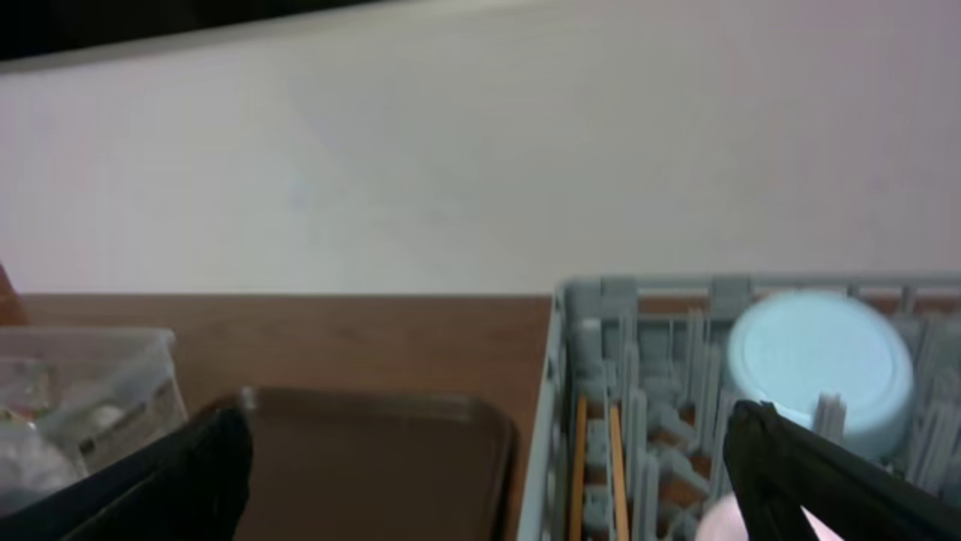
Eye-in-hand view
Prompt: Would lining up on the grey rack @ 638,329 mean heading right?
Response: yes

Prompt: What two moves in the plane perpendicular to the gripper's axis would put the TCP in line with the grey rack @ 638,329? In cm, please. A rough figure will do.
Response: right by 15 centimetres / down by 17 centimetres

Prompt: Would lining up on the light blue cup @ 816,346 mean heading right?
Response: yes

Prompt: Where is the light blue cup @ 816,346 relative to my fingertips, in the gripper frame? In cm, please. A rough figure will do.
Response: right by 22 centimetres / down by 10 centimetres / forward by 19 centimetres

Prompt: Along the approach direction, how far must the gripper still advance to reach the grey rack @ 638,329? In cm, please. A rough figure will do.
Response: 32 centimetres

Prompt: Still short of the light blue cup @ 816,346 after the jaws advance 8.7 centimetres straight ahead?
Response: yes

